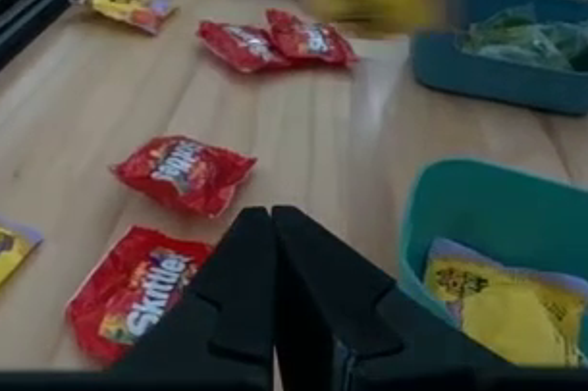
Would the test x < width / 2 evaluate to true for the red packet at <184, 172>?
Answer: Yes.
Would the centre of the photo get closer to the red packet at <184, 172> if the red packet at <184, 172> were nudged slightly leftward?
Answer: No.
